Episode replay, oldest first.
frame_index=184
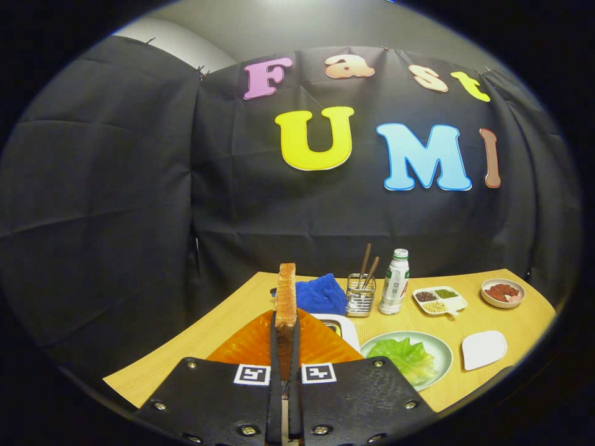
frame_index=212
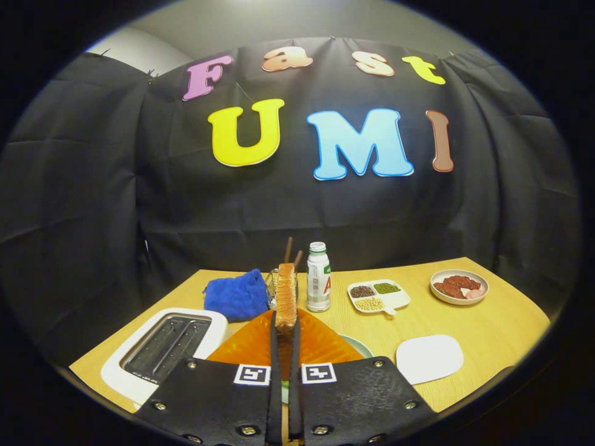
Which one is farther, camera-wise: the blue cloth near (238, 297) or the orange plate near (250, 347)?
The blue cloth
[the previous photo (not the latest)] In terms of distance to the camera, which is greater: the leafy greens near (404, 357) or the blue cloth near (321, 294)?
The blue cloth
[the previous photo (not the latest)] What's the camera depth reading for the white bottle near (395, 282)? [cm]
44.5cm
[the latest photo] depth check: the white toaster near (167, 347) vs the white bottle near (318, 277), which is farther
The white bottle
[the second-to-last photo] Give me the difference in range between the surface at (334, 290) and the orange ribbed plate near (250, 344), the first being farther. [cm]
43.1cm
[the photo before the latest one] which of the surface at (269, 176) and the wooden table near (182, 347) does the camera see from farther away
The surface at (269, 176)
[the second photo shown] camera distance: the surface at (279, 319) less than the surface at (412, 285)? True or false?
True
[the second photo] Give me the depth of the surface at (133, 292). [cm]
70.6cm
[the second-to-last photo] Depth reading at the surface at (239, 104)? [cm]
76.5cm
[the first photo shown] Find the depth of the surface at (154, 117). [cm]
57.8cm
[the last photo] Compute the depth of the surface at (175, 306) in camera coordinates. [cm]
48.0cm
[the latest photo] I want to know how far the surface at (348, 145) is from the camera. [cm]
63.9cm
